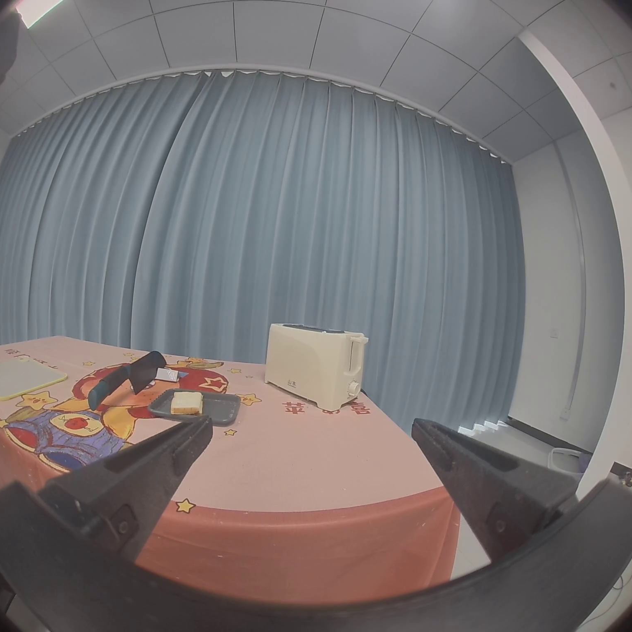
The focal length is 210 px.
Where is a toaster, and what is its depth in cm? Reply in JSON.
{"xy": [312, 363], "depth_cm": 44.1}
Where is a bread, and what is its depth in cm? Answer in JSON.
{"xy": [186, 402], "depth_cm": 31.7}
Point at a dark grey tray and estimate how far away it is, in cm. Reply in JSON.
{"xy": [221, 407], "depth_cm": 37.0}
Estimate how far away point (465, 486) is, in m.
0.056
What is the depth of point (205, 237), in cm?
112.3
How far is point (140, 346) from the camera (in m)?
1.047
